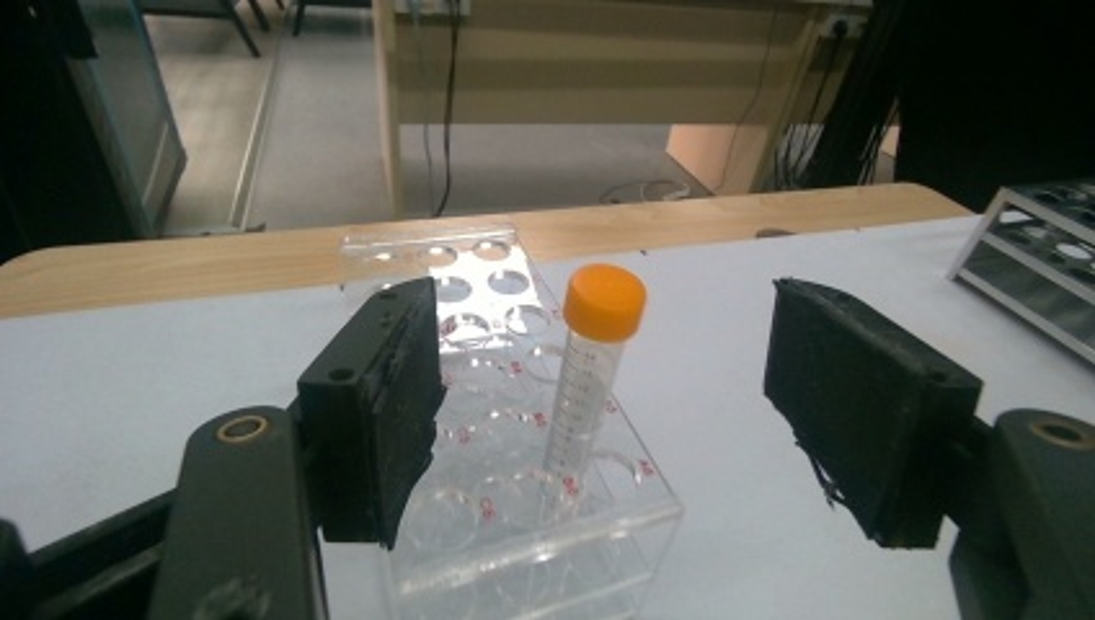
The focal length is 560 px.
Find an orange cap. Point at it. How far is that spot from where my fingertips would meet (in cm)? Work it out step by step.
Where the fingertips would meet: pixel (596, 319), depth: about 11.2 cm
Orange cap: pixel (605, 290), depth: about 14.4 cm
Forward = object depth - fingertip depth = 14.4 - 11.2 = 3.2 cm
Right of the fingertips: about 0.5 cm
Down from the fingertips: about -0.7 cm
Distance = sqrt(forward^2 + right^2 + down^2) = sqrt(3.2^2 + 0.5^2 + (-0.7)^2) = 3.3 cm
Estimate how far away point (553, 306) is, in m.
0.224
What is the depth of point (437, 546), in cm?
13.9
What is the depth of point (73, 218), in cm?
108.5
